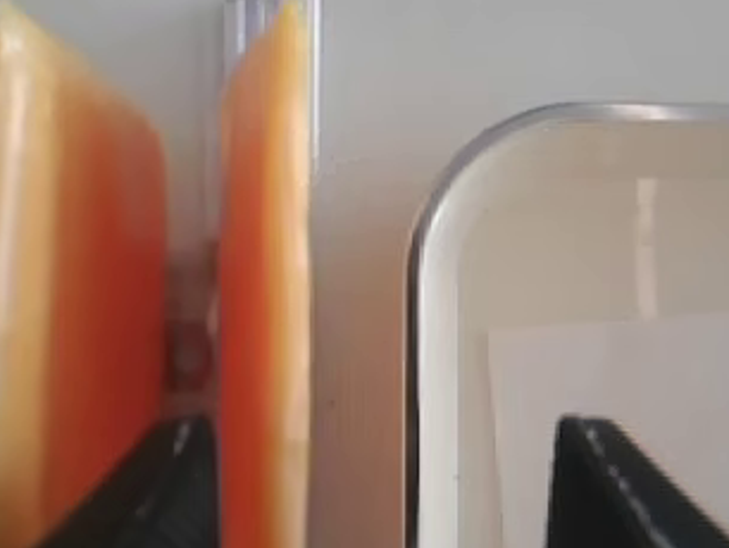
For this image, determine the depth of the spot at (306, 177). 12.8 cm or so.
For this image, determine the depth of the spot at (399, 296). 22.1 cm or so.
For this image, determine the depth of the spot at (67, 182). 13.5 cm or so.
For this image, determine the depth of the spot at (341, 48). 21.9 cm or so.
